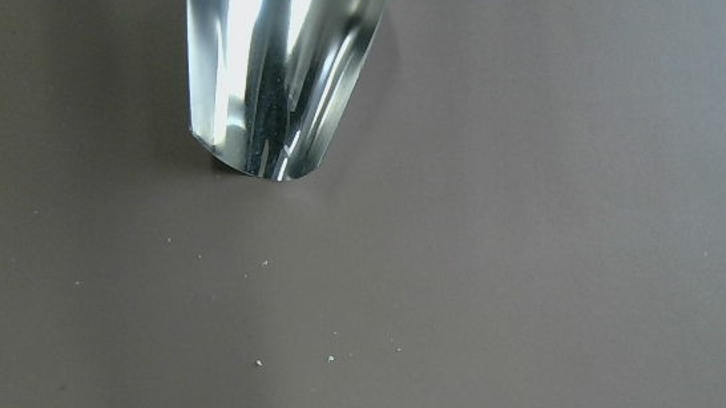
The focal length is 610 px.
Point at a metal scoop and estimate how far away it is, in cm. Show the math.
Location: (285, 11)
Edges: (189, 59), (364, 59)
Apparent span = 364 − 189 = 175 px
Actual span ≈ 8.7 cm
Distance = focal length × actual span / apparent span = 610 × 8.7 / 175 = 30.3 cm
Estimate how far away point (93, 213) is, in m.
0.333
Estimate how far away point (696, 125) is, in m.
0.352
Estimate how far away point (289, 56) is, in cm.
31.4
